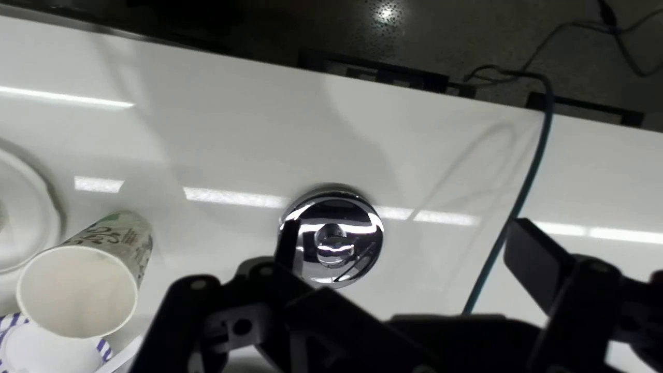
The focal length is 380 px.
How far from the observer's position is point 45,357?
434mm

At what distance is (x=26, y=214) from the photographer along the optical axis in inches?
15.51

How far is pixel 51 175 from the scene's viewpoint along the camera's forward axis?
15.36 inches

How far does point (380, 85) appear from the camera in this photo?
417mm

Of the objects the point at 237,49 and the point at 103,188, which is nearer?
the point at 103,188

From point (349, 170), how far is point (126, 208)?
0.818 feet

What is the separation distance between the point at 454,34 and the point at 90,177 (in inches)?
41.40

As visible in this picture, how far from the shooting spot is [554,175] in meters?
0.489

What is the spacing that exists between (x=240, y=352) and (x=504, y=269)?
14.66 inches

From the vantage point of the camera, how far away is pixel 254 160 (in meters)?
0.421

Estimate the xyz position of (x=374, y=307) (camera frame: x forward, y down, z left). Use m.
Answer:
(0.506, 0.158, -0.053)

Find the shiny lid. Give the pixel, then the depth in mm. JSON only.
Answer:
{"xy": [333, 241], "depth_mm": 445}

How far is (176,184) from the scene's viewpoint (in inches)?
16.32

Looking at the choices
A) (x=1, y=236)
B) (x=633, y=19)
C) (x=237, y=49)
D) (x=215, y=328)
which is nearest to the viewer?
(x=215, y=328)

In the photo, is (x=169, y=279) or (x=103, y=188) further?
(x=169, y=279)

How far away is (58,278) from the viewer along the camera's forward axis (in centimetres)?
32.2

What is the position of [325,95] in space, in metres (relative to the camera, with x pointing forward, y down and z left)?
(0.411, -0.102, 0.010)

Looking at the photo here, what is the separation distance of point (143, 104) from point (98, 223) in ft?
0.417
